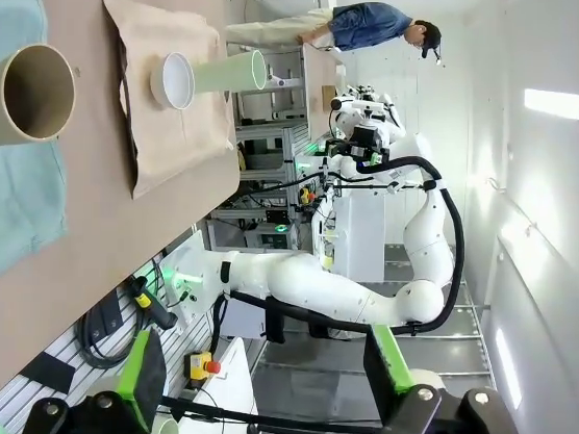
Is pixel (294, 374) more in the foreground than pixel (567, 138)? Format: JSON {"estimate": false}
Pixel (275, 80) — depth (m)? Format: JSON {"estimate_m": 2.35}
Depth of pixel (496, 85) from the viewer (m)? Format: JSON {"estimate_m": 3.76}
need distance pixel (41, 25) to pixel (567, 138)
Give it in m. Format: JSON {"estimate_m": 3.03}
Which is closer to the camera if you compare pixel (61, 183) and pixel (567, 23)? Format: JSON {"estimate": "pixel (61, 183)"}
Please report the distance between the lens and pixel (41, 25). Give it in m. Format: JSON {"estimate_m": 0.37}
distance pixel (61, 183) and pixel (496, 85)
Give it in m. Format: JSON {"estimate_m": 4.53}
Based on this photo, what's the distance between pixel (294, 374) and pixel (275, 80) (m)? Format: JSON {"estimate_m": 2.88}
